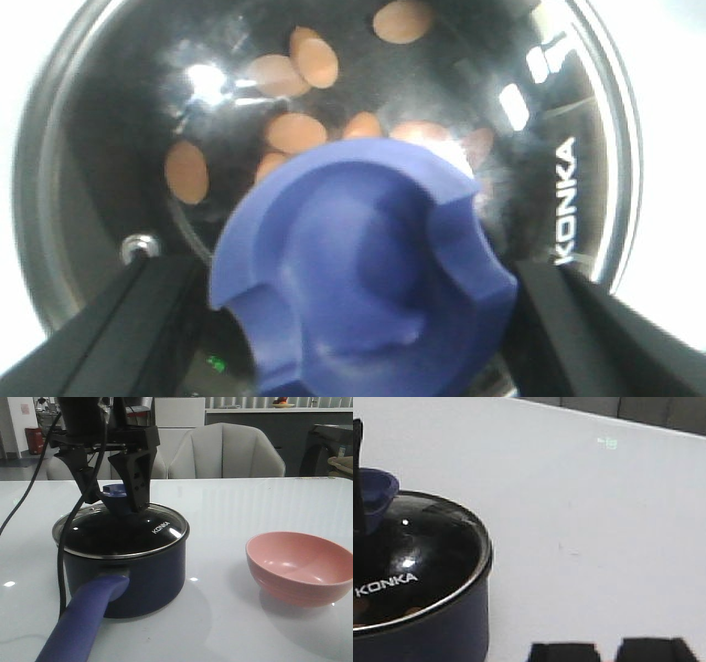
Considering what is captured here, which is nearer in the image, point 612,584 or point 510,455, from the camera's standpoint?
point 612,584

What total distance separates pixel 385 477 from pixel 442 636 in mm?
112

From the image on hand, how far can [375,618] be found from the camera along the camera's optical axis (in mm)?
360

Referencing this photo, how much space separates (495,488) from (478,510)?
5.9 centimetres

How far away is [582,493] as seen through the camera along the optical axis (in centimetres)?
70.5

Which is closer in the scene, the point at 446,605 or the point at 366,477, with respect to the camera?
the point at 446,605

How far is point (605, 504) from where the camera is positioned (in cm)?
67.9

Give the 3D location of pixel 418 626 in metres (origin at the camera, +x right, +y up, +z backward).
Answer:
(-0.065, -0.057, -0.362)

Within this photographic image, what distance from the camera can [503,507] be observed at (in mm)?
675

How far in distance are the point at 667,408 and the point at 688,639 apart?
0.769 m

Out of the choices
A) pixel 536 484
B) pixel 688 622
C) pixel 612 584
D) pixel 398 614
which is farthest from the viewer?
pixel 536 484

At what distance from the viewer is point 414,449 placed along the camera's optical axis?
824mm

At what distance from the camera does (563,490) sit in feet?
2.336

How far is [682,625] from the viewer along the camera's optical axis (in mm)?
487

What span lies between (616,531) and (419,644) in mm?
305

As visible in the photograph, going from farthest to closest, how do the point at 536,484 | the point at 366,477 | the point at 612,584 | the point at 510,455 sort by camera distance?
the point at 510,455, the point at 536,484, the point at 612,584, the point at 366,477

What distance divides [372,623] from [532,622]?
6.52 inches

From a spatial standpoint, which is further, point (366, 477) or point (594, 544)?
point (594, 544)

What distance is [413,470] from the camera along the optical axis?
0.764 meters

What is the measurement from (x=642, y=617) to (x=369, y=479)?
0.242 metres

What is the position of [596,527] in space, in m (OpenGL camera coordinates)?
(0.072, 0.002, -0.632)

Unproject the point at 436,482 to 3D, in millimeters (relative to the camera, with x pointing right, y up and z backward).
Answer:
(-110, 56, -731)

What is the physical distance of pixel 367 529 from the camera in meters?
0.397
